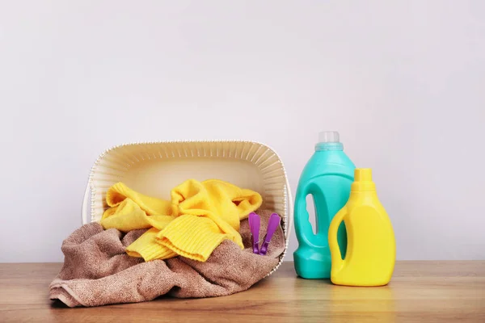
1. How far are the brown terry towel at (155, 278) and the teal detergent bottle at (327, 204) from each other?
about 39.4cm
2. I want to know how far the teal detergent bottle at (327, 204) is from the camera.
about 167.3cm
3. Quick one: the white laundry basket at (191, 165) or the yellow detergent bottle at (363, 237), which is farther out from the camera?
the white laundry basket
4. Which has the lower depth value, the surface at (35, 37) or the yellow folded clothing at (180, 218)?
the yellow folded clothing at (180, 218)
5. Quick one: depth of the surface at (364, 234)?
about 158.4cm
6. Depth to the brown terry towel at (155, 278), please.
about 148.3cm
